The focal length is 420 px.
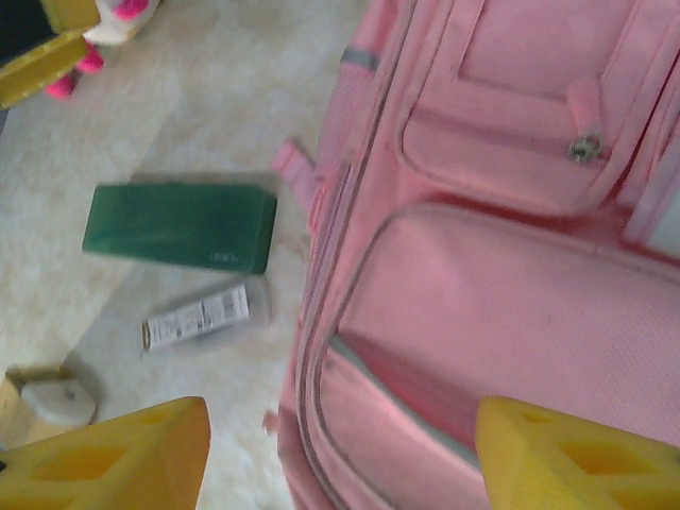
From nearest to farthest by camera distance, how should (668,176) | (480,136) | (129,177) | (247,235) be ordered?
(668,176) → (480,136) → (247,235) → (129,177)

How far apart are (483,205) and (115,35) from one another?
40.8 centimetres

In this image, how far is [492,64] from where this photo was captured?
0.728 feet

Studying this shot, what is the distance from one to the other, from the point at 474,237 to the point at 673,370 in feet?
0.320

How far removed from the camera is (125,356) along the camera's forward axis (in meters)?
0.378

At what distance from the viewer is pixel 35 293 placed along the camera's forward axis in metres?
0.454

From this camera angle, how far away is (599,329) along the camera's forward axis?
0.182 metres

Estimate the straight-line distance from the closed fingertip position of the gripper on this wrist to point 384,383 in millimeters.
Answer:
120

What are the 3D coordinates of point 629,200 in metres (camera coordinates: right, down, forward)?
(0.132, -0.027, 0.189)

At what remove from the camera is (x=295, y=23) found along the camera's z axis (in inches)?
14.11

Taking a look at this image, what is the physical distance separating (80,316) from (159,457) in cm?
41.6

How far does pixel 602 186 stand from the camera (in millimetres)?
192

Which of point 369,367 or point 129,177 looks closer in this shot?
point 369,367

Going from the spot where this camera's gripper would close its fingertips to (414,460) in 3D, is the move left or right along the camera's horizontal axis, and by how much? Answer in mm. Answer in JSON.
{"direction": "right", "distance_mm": 35}

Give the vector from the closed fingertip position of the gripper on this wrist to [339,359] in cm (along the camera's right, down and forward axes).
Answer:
(-0.1, 1.7, 12.7)

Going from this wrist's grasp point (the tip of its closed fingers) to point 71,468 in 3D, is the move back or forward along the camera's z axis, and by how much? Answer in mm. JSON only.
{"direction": "back", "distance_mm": 25}

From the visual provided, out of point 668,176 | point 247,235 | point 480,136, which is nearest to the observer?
point 668,176

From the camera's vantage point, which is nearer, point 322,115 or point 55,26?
point 55,26

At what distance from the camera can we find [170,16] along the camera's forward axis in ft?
1.421

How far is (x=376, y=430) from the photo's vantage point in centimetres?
20.8

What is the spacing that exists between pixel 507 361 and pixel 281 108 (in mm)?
266

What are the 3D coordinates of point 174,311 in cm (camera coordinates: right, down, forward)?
(-13.5, 4.3, 33.9)

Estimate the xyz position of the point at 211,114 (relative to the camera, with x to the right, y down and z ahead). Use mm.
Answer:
(-118, -134, 383)

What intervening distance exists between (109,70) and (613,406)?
54.6cm

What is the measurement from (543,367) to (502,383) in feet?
0.065

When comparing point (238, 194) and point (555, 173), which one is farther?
point (238, 194)

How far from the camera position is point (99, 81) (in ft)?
1.538
